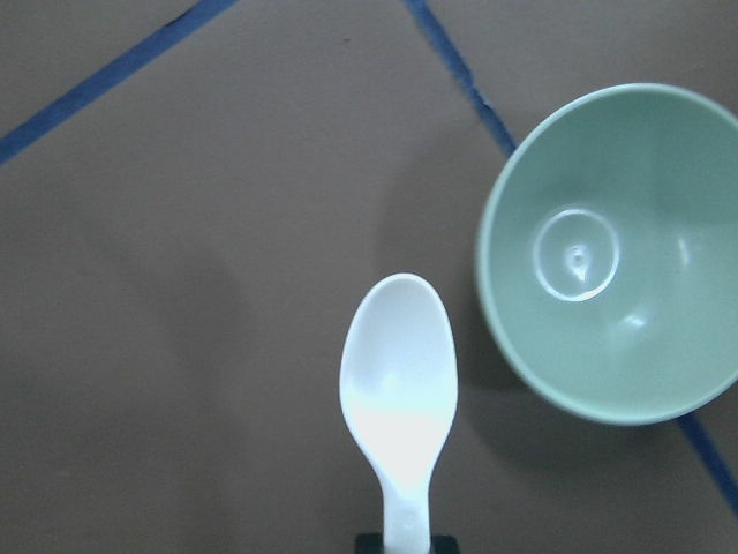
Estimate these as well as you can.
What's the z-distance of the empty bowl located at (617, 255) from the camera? 27cm.
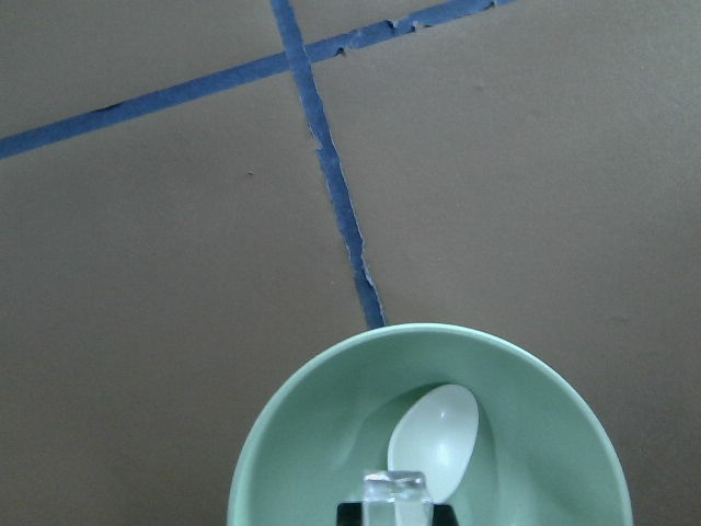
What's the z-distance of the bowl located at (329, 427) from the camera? 21cm.
